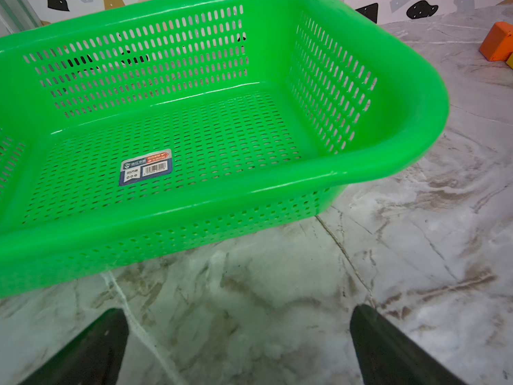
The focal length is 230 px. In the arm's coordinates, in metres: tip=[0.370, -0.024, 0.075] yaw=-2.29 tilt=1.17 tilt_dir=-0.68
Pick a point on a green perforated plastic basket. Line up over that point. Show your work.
Green perforated plastic basket: at (126, 135)
Where the gripper would land: (250, 341)
Error right in the image ≈ -0.141 m
Error up in the image ≈ 0.196 m
Image right, in the arm's axes = (cos(yaw), sin(yaw)) = (cos(-2.29), sin(-2.29)) = (-0.659, -0.752)
Image up, in the arm's axes = (-sin(yaw), cos(yaw)) = (0.752, -0.659)
Move = error right × image right + error up × image up = -0.141 × (-0.659, -0.752) + 0.196 × (0.752, -0.659) = (0.240, -0.023) m
New position = tip + move = (0.370, -0.024) + (0.240, -0.023) = (0.610, -0.047) m
Distance to move = √(0.240² + (-0.023)²) = 0.241 m
Lined up before moving (within 0.02 m)? 0.241 ≥ 0.02, so no
